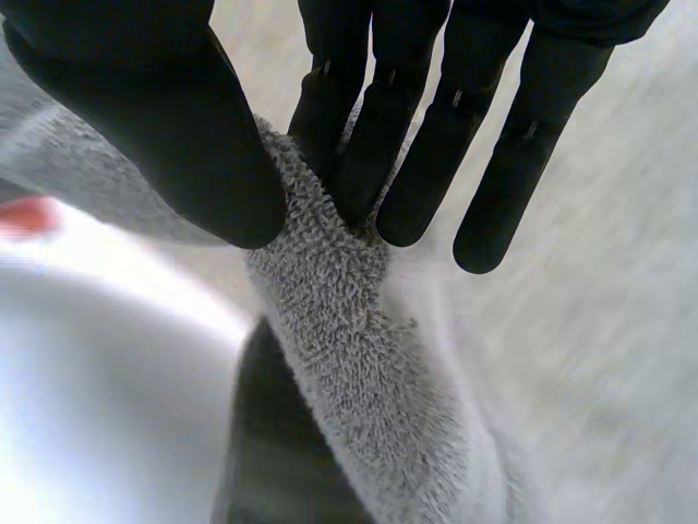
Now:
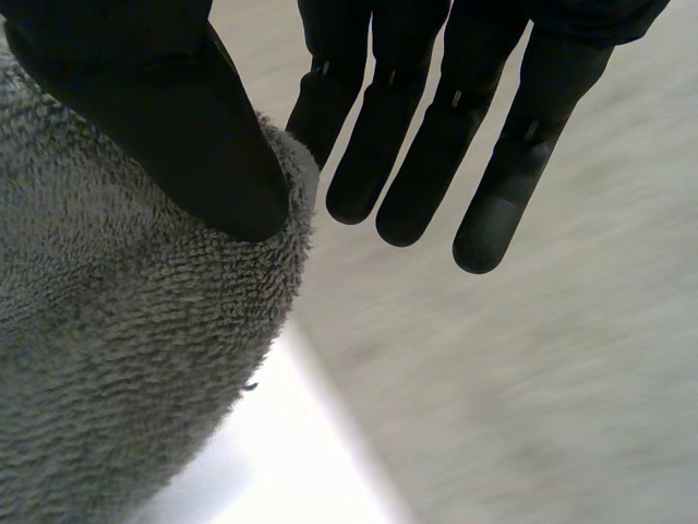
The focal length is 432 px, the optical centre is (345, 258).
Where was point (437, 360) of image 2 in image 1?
[475, 388]
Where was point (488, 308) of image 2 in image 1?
[496, 327]
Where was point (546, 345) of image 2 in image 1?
[557, 339]
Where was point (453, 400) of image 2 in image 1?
[502, 416]
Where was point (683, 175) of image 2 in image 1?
[597, 164]
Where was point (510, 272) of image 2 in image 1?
[502, 290]
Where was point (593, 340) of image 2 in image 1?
[591, 319]
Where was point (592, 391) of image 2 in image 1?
[610, 361]
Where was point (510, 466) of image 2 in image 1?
[575, 453]
